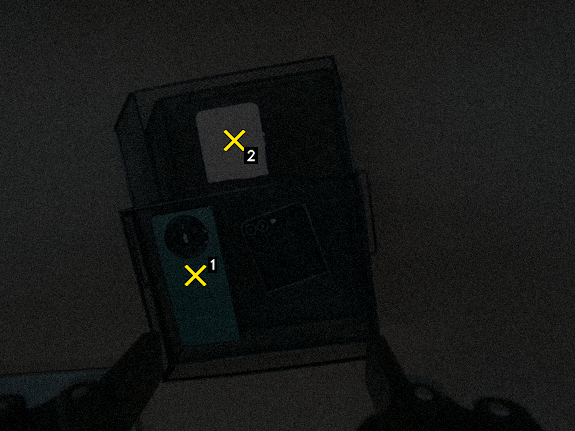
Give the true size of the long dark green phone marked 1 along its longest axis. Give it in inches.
6.0 inches
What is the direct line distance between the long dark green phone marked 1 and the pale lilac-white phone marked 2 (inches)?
6.3 inches
